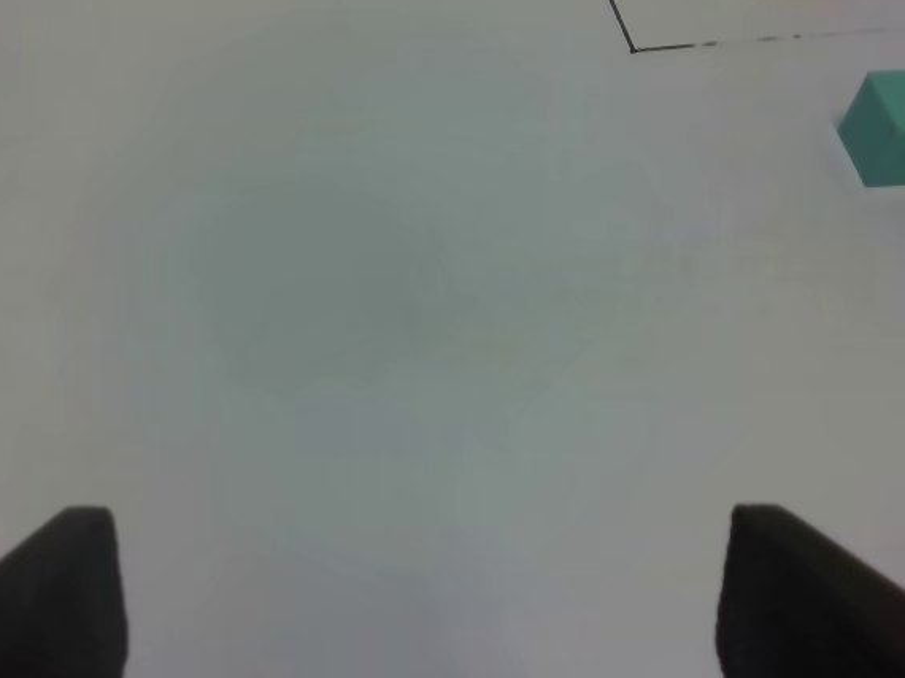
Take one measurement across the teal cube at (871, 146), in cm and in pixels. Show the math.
Physical span: about 5.4 cm
Edges: (871, 73), (871, 186)
Apparent span = 186 - 73 = 113 px
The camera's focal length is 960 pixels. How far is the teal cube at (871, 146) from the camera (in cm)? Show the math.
Distance from the camera = focal length * physical span / apparent span = 960 * 5.4 / 113 = 45.9 cm
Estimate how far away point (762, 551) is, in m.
0.111
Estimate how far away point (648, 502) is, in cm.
36.7
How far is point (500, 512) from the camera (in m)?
0.362
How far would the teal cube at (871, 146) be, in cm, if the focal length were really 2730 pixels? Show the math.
Distance from the camera = focal length * physical span / apparent span = 2730 * 5.4 / 113 = 130.5 cm
